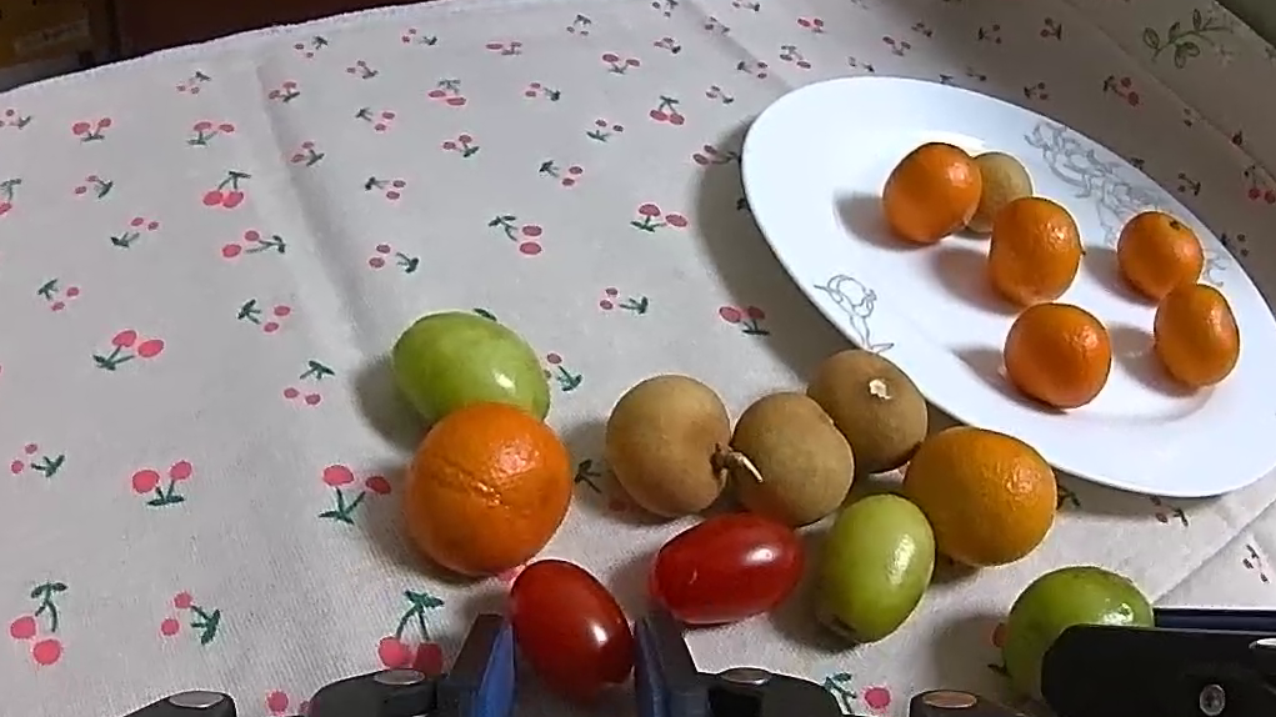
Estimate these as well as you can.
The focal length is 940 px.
[request] Could you tell me the width of the red cherry tomato at pixel 729,566 in cm?
[reply] 2.1cm
[request] Which lies at a shorter distance from the camera: the white plate or the red cherry tomato at pixel 729,566?
[reply] the red cherry tomato
[request] Longest side of the red cherry tomato at pixel 729,566 — how long in cm?
[reply] 3.2cm
[request] How far from the white plate at pixel 819,155 is the red cherry tomato at pixel 729,566 in cm?
[reply] 17.4cm
